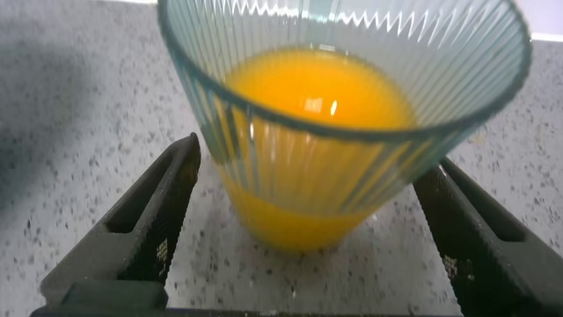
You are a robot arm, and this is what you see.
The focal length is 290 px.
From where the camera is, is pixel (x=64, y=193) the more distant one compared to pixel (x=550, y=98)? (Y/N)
N.
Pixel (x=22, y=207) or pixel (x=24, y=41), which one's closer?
Pixel (x=22, y=207).
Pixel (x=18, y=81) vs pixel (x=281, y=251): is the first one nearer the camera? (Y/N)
N.
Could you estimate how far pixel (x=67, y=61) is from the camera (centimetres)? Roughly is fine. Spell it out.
Twenty centimetres.
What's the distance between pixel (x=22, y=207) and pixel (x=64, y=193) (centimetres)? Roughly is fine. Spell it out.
Two centimetres.
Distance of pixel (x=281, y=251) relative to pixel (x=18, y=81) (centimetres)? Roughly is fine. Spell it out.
Twenty-one centimetres.
